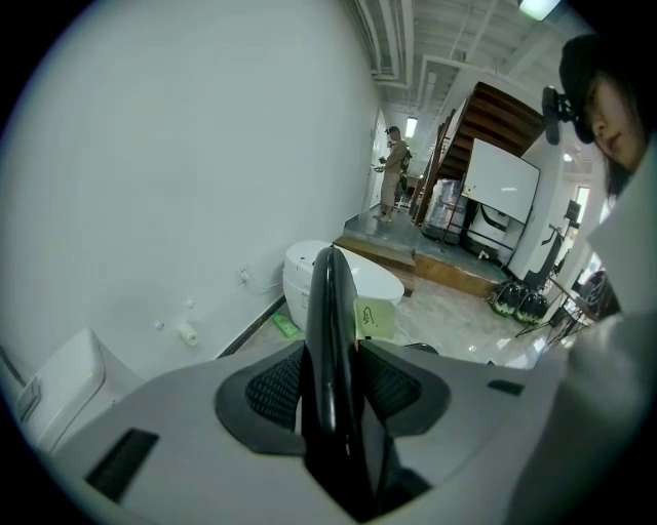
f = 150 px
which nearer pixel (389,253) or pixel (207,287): pixel (207,287)
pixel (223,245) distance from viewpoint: 57.2 centimetres
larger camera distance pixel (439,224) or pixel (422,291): pixel (439,224)
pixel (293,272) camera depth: 77.0 centimetres
